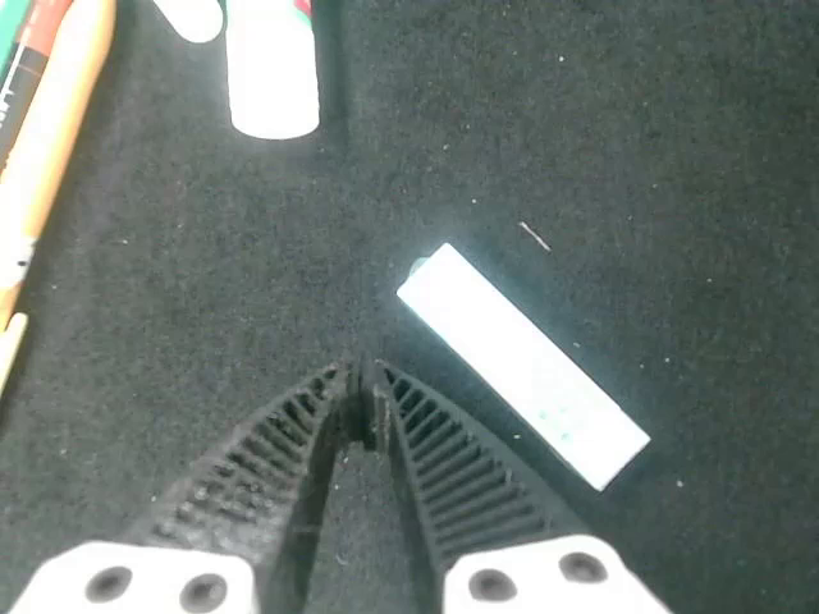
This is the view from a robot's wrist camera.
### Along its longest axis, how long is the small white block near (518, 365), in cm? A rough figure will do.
It measures roughly 6 centimetres.

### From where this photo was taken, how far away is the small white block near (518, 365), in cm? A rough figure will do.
12 centimetres, roughly.

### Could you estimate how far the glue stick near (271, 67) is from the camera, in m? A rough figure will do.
About 0.13 metres.

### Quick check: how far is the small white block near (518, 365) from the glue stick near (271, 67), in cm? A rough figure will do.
They're about 9 centimetres apart.

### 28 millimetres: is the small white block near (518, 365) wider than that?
no

